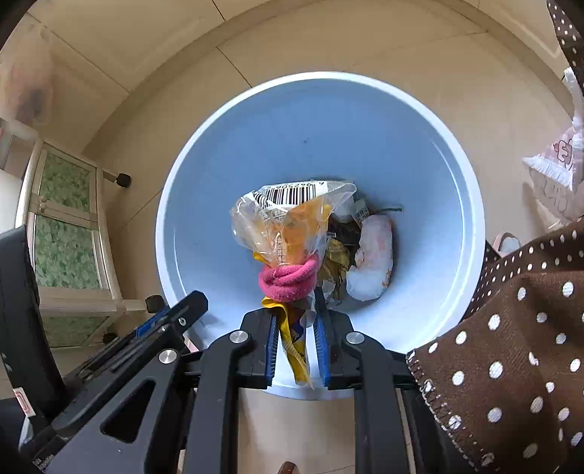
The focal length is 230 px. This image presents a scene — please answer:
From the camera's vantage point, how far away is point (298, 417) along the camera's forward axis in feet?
1.093

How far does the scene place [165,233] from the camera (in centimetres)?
16.5

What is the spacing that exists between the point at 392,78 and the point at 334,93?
1.284ft

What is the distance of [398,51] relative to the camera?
1.357 feet

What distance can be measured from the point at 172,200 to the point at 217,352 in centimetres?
14.5

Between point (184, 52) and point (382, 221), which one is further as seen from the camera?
point (184, 52)

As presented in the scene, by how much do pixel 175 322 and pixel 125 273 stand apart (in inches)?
21.25

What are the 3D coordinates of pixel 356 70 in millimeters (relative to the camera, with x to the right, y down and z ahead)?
(151, -391, 430)

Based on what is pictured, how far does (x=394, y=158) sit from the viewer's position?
7.81 inches

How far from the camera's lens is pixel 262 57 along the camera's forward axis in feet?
1.669

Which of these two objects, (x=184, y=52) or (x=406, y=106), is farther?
(x=184, y=52)

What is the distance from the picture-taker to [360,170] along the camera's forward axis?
257 millimetres

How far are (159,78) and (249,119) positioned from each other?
0.763 meters

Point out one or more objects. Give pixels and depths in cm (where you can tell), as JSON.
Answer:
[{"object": "pink band", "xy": [287, 278]}, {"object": "snack wrapper", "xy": [287, 223]}, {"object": "pale blue bin", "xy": [257, 140], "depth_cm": 21.0}]

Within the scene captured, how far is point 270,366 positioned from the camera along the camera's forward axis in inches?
2.56

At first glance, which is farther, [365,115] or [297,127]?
[297,127]

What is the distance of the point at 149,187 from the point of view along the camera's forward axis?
0.520 metres

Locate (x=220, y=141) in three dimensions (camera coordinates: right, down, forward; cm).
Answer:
(-6.3, -8.4, 18.7)
